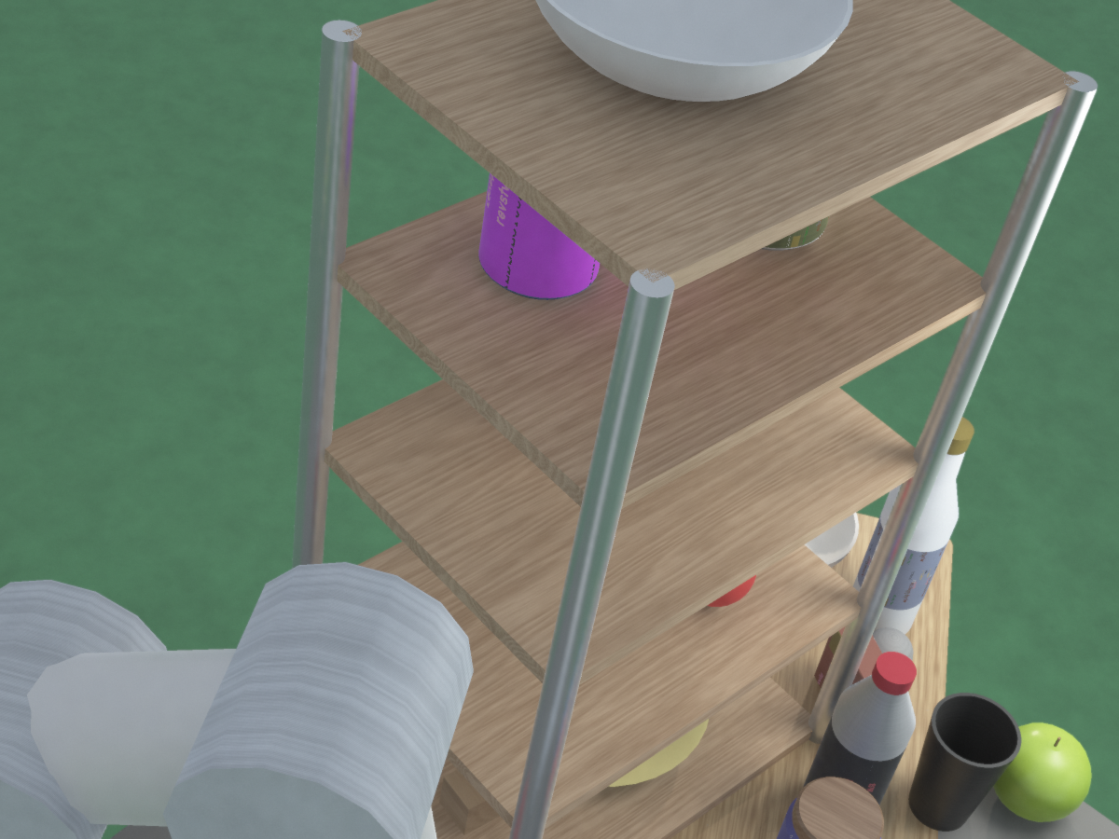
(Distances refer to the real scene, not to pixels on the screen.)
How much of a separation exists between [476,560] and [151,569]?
1448 mm

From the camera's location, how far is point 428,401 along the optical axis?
4.002 feet

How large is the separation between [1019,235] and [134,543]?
1.677 m

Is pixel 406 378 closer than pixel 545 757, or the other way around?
pixel 545 757

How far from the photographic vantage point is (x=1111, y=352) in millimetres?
3121

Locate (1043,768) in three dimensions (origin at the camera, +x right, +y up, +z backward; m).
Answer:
(0.379, -0.273, -1.394)

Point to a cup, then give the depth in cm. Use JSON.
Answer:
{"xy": [955, 777], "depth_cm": 136.0}

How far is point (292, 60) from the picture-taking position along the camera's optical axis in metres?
3.417

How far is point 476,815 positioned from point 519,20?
618mm

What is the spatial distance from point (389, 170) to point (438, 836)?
2.033 m

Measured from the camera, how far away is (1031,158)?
107.1cm

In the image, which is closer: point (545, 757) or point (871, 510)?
point (545, 757)

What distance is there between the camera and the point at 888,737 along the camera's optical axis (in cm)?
130.9

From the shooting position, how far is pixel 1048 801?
1394 millimetres

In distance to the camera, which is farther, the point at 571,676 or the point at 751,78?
the point at 571,676

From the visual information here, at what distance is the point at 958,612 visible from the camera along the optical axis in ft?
8.611

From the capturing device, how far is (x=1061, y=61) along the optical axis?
3.822m

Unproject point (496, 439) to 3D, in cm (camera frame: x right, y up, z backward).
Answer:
(-4.2, -1.4, -120.2)
